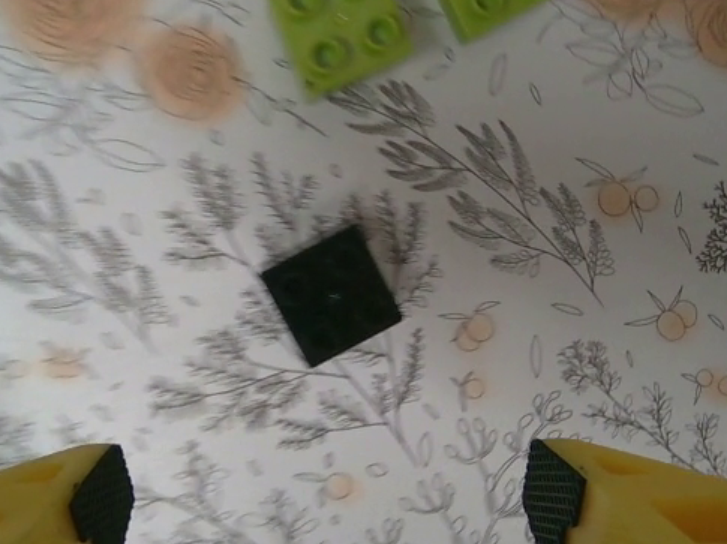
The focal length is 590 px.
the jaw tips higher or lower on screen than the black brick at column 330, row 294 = Lower.
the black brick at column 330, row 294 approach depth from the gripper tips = 7.4cm.
